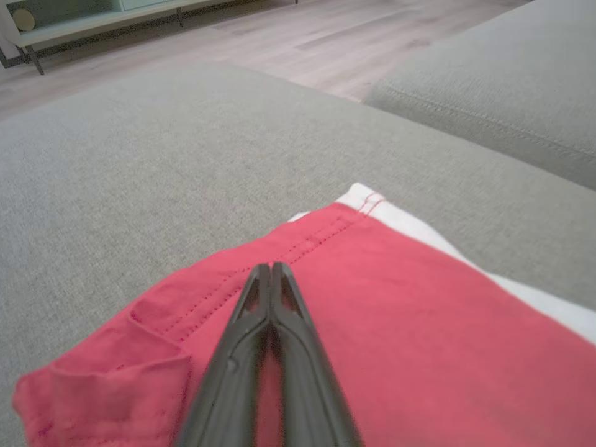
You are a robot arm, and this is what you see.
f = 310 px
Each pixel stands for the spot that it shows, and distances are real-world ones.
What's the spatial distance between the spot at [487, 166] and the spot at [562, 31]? about 501 mm
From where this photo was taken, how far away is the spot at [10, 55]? about 1524 mm
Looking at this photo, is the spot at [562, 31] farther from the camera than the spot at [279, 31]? nope
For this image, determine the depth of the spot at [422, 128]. about 292 mm
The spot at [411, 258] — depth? about 123 mm
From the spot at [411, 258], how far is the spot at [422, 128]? about 206 mm
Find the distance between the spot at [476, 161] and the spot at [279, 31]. about 2044 mm
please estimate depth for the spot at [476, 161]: about 250 mm
